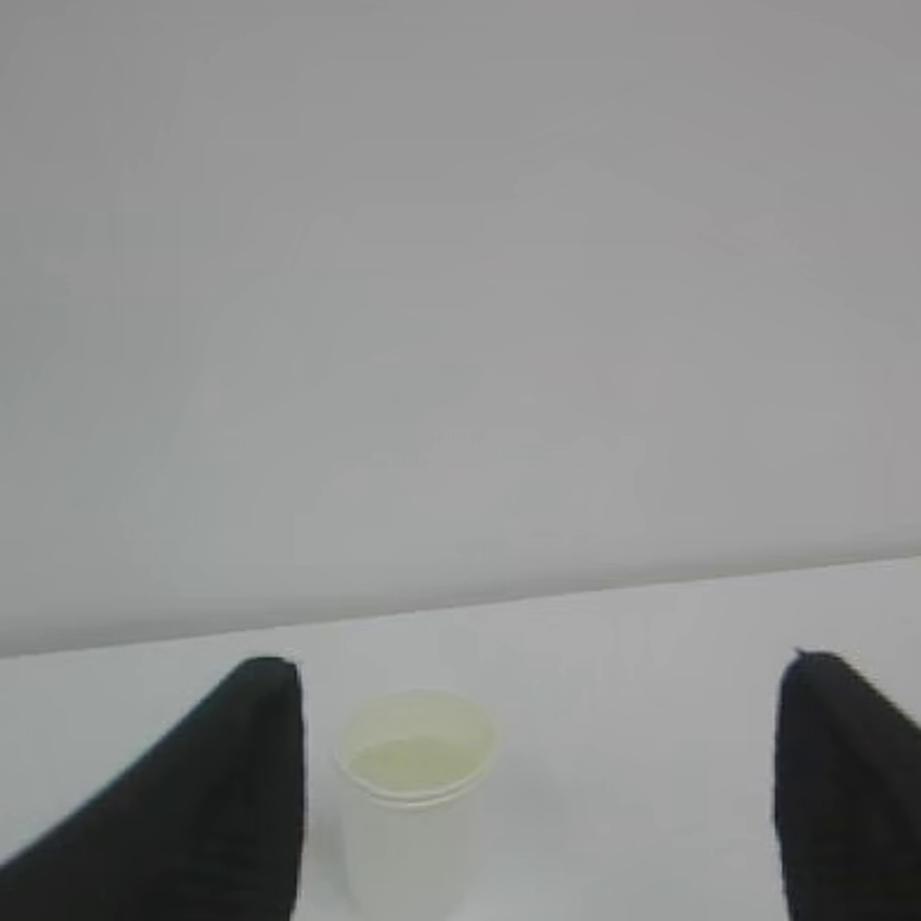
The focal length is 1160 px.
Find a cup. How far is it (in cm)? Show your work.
Position in the image: (413, 747)
Opposite edges: (342, 810), (474, 810)
Apparent span = 474 − 342 = 132 px
Real span ≈ 5.6 cm
Depth = focal length × real span / apparent span = 1160 × 5.6 / 132 = 49.2 cm
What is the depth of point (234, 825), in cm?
9.5
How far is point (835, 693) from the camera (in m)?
0.105
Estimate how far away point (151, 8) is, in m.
0.587
